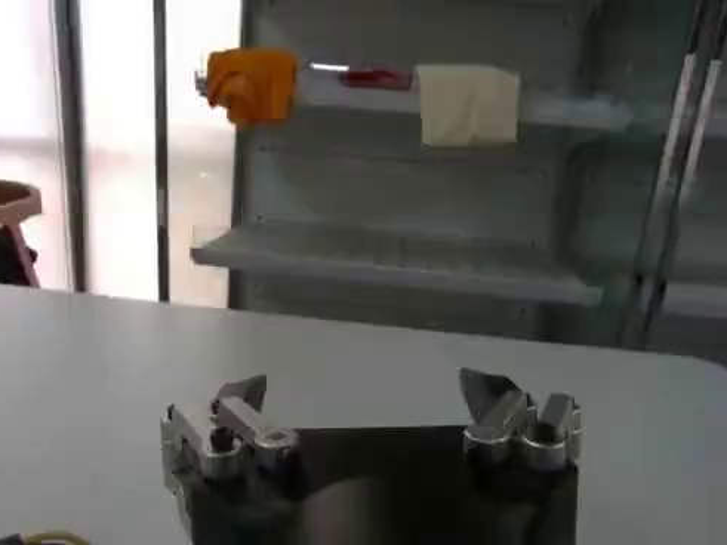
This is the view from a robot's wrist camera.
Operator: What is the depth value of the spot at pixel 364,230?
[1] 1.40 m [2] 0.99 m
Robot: [1]
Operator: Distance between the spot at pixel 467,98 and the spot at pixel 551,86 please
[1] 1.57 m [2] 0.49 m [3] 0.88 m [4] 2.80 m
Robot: [2]
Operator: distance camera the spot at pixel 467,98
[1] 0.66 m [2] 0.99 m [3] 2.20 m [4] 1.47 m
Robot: [2]
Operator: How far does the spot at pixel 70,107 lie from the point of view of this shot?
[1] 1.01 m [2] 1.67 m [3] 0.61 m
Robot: [2]
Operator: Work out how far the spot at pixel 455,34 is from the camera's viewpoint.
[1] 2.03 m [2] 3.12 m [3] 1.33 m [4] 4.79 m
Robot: [3]
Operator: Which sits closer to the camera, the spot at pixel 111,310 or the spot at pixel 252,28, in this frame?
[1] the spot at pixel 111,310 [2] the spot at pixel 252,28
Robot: [1]
